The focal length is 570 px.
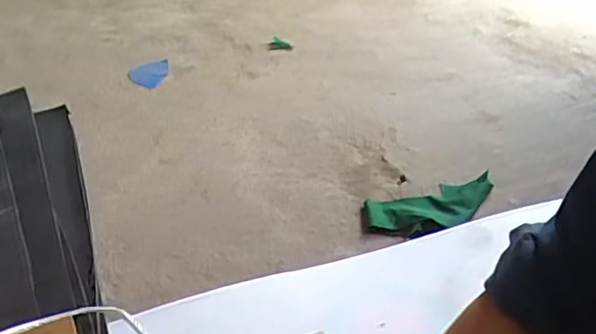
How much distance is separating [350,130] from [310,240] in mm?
355

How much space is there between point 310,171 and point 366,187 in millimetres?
110

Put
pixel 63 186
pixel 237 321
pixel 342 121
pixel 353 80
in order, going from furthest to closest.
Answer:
pixel 353 80 > pixel 342 121 > pixel 63 186 > pixel 237 321

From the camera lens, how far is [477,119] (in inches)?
50.17

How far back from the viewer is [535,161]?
112.4cm

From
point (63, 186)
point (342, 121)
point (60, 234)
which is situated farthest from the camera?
point (342, 121)

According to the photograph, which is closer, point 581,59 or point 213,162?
point 213,162

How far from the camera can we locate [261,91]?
1.291m

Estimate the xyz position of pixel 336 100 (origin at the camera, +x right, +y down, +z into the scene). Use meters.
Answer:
(0.088, -0.151, 1.287)

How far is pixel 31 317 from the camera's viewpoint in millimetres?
596

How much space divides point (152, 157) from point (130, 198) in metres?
0.123

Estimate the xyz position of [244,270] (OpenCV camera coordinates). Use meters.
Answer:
(-0.077, 0.149, 0.821)

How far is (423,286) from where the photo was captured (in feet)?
2.468

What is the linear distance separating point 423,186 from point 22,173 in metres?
0.660

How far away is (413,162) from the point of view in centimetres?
108.3

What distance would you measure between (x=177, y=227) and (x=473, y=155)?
0.582 metres

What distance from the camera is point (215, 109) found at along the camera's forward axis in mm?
1194

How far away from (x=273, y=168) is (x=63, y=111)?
43.7 centimetres

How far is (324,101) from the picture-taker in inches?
50.38

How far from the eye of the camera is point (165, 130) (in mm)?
1109

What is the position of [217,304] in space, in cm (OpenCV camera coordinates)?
(-10.0, 17.1, 70.3)

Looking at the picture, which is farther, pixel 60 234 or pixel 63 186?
pixel 63 186

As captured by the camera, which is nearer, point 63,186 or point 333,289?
point 333,289
